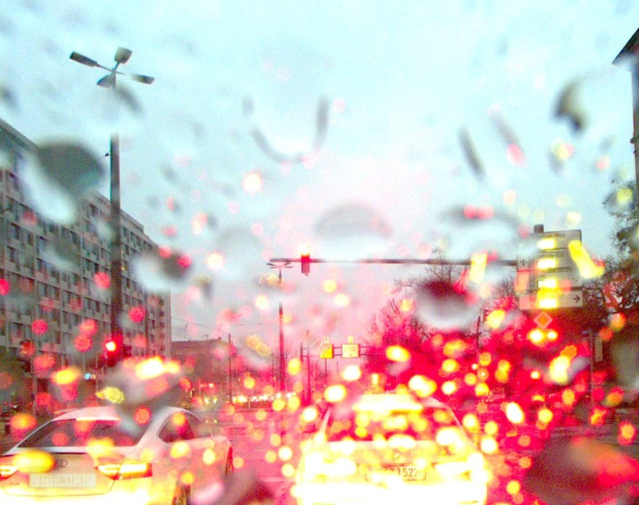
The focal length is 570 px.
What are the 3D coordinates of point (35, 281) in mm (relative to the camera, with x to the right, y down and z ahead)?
(-34183, 4005, 71250)

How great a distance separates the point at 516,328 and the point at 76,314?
75.4m

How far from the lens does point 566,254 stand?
1617cm

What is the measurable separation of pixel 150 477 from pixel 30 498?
3.45ft

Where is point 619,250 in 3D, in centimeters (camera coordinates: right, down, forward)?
(821, 0, 1551)

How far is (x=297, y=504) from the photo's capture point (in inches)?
182

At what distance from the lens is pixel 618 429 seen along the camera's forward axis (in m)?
14.7

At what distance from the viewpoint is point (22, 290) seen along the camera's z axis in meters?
68.2

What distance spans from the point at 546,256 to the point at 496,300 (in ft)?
6.07

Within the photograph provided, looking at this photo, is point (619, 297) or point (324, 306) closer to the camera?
point (619, 297)

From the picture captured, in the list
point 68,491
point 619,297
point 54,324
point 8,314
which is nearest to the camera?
point 68,491

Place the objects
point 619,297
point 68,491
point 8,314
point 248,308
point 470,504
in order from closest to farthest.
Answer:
point 470,504
point 68,491
point 619,297
point 248,308
point 8,314

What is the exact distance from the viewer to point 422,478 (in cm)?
461

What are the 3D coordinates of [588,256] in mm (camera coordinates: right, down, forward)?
(7537, 152, 15847)

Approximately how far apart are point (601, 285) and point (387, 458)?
13208mm

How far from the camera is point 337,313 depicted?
69.3 metres

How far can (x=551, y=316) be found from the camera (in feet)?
52.7

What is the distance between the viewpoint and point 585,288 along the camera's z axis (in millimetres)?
15785

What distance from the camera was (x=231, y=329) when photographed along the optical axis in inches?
1752

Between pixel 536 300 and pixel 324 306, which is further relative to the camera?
pixel 324 306

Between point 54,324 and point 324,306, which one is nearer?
point 324,306

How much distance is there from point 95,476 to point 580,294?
47.2 ft

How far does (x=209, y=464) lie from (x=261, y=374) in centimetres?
4231
